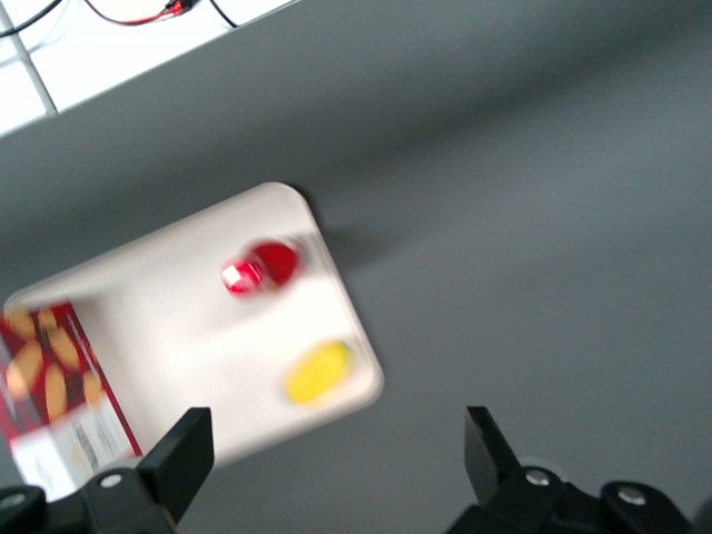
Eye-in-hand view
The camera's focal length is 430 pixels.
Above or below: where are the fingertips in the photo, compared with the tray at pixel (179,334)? below
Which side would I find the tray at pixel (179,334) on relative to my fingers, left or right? left
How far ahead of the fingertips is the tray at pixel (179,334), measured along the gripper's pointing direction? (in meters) 0.325 meters
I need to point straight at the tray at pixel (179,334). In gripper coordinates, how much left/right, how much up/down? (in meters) 0.198 meters to the left, then 0.065 meters down
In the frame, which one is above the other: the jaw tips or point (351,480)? the jaw tips
